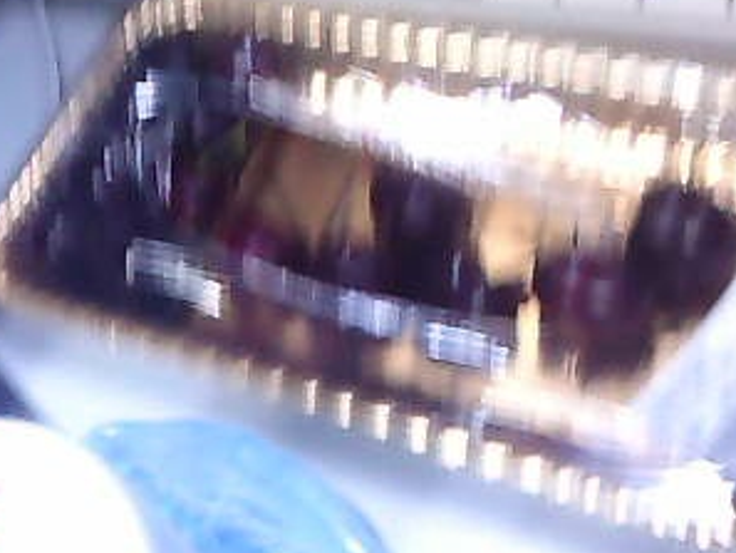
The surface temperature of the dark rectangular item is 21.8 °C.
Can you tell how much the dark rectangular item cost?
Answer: No, I can't tell its price.
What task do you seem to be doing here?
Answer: I seem to be moving near or reaching toward a dark rectangular object with a gold edge, but the blur hides the exact task.
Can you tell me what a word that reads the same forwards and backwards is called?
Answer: A palindrome.
From where this photo was taken, how far away is the gold-rimmed tray at x=452, y=259? [inches] No need to be exact.
Answer: 12 inches.
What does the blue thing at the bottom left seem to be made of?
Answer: It looks like smooth, shiny plastic or rubber, though the blur makes it hard to be certain.
Work out how far the spot at pixel x=315, y=380 is from the camera's viewpoint. [inches] No need to be exact.
Answer: 12 inches.
Work out which of the spot at pixel x=680, y=412 and the spot at pixel x=55, y=378 is closer to the camera.
Answer: The spot at pixel x=680, y=412.
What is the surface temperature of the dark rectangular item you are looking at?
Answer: Its surface temperature is 21.8 °C.
What depth would a depth sensor at the camera report for the spot at pixel x=85, y=236? [inches] No need to be exact.
Answer: 13 inches.
